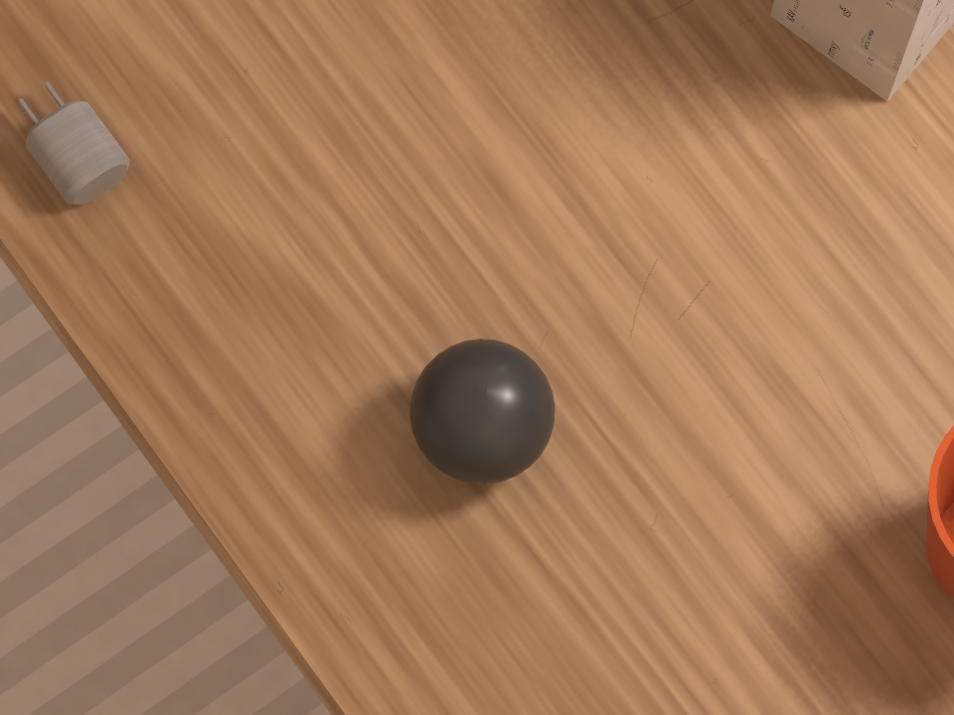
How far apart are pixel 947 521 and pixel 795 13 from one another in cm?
22.0

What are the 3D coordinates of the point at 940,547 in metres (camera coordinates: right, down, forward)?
(0.172, 0.071, 1.103)

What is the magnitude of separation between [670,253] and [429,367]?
0.406ft

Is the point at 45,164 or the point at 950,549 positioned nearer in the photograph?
the point at 950,549

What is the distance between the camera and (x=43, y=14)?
48.79 inches

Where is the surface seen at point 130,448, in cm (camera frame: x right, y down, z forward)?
(-24.5, 6.4, 209.8)

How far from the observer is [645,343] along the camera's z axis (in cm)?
119.6

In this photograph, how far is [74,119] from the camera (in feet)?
3.93

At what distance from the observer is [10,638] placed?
205.5 cm

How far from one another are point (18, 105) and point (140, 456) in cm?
88.9

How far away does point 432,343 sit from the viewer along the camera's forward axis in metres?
1.20

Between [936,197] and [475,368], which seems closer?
[475,368]

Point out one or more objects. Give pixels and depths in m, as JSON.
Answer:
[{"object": "ball", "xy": [482, 411], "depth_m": 1.128}]

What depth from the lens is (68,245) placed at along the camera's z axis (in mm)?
1207

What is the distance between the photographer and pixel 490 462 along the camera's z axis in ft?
3.73

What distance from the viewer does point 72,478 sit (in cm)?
209.1

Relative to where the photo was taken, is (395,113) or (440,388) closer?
(440,388)

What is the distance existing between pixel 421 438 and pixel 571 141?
15.6 centimetres
